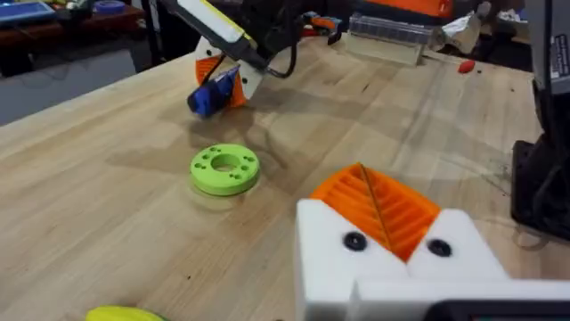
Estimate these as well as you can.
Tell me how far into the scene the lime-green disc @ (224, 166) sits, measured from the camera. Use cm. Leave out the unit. 45.0
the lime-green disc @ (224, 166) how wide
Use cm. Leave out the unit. 8.8
